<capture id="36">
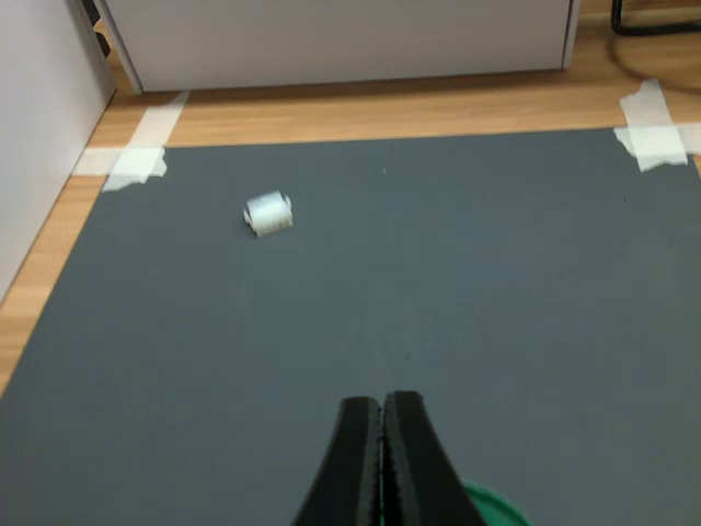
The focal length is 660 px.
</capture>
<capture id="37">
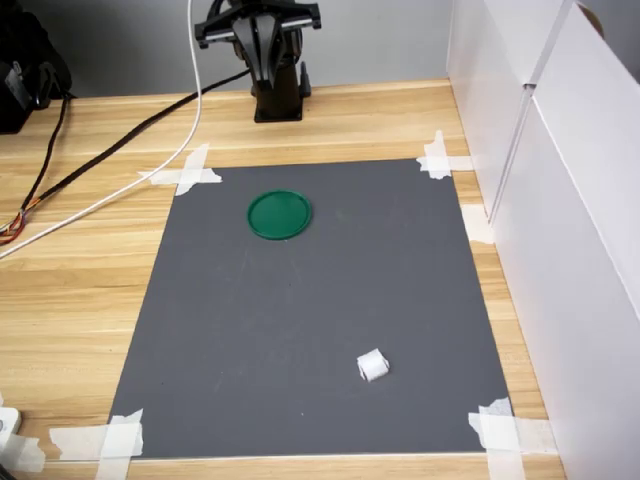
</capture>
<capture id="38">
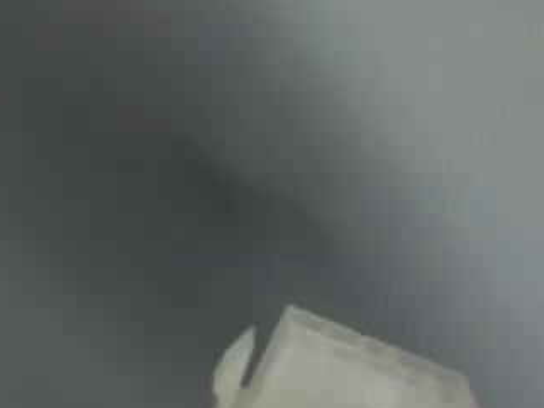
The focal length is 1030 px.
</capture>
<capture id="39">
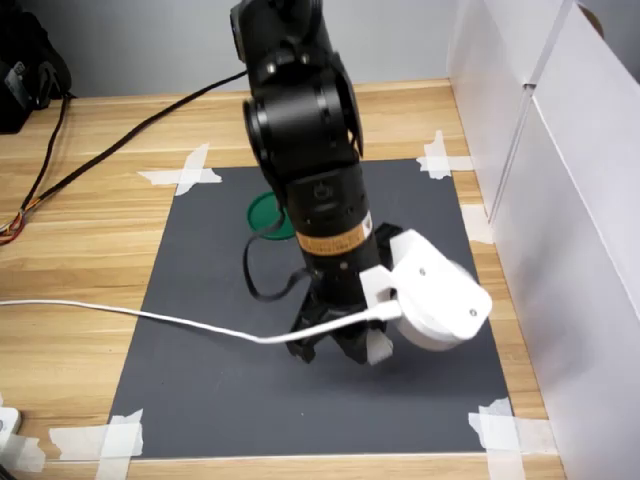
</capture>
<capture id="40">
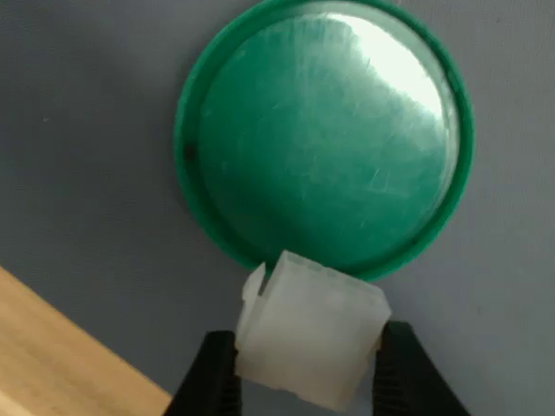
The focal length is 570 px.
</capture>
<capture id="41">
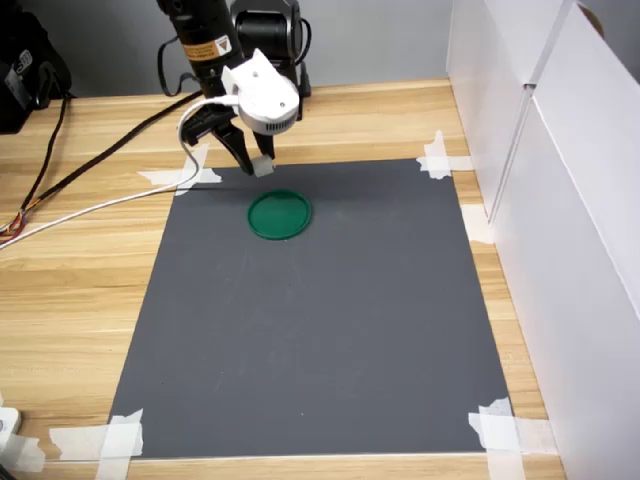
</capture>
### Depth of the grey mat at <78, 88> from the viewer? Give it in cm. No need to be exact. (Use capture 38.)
~18 centimetres

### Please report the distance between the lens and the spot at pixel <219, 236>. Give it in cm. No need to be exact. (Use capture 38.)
~18 centimetres

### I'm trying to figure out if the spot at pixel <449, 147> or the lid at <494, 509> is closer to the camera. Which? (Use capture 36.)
The lid at <494, 509>

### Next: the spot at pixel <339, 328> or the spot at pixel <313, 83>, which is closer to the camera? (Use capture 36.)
The spot at pixel <339, 328>

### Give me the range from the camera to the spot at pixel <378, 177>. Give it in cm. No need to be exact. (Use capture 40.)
~18 centimetres

